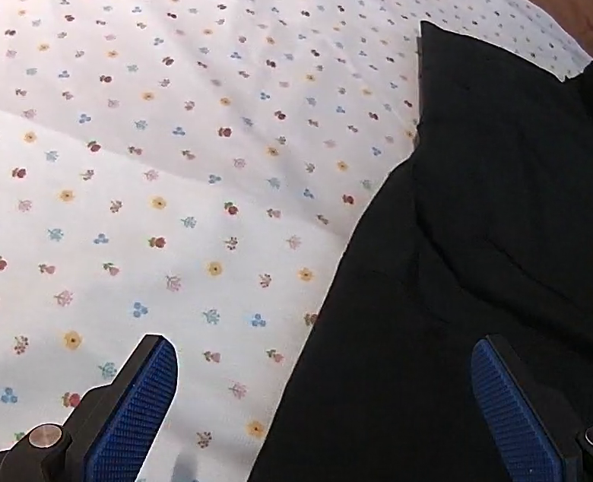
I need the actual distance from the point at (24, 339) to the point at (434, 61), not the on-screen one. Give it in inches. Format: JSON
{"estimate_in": 14.4}
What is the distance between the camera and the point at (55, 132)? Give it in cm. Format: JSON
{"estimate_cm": 23.4}
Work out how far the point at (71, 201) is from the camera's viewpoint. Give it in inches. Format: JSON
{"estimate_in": 8.5}
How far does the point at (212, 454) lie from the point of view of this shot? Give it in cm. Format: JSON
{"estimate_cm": 18.2}
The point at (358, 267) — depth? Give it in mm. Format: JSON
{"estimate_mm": 239}
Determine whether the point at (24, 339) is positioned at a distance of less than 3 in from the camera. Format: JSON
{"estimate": false}
